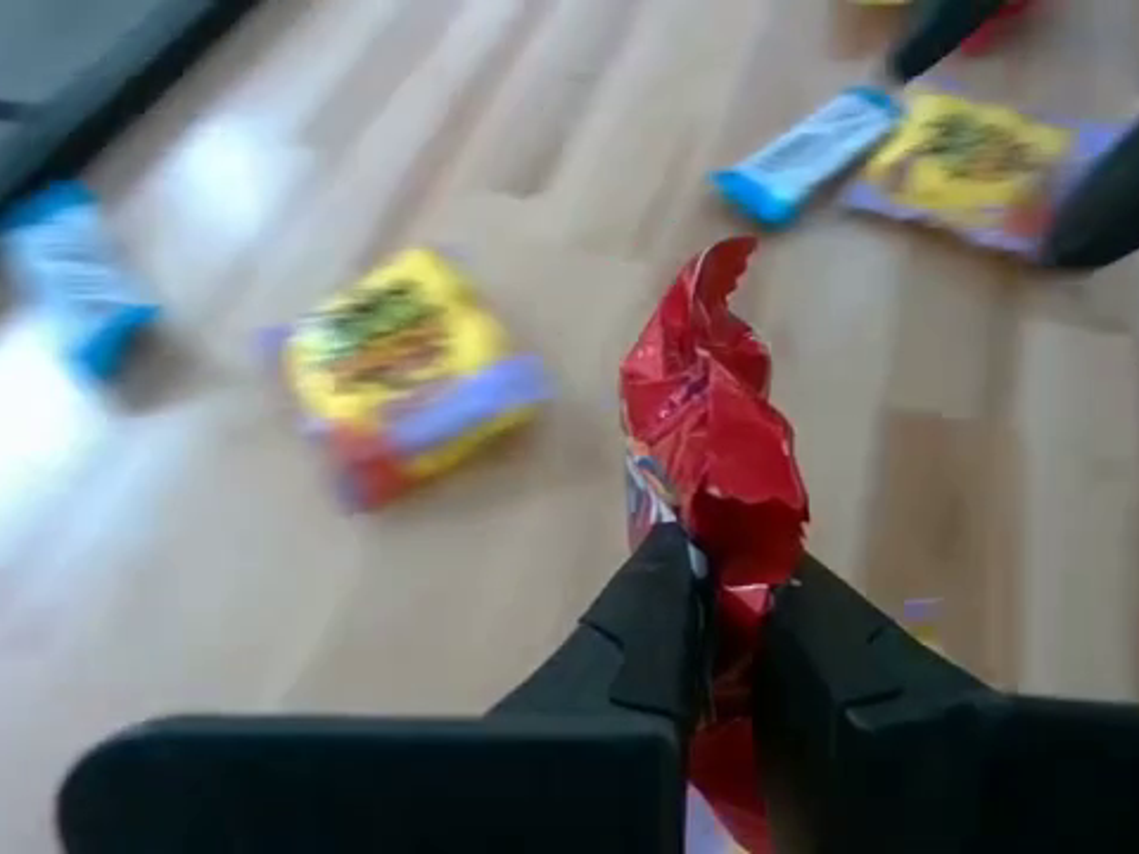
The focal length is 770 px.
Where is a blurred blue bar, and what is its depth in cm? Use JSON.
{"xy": [74, 281], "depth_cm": 25.4}
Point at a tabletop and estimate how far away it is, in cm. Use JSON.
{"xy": [473, 603], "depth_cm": 20.7}
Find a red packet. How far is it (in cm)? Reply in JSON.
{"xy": [705, 440], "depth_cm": 9.4}
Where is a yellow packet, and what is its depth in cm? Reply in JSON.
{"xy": [978, 174], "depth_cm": 27.7}
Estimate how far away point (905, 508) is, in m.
0.22
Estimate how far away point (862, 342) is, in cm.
25.5
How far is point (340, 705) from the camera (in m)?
0.19
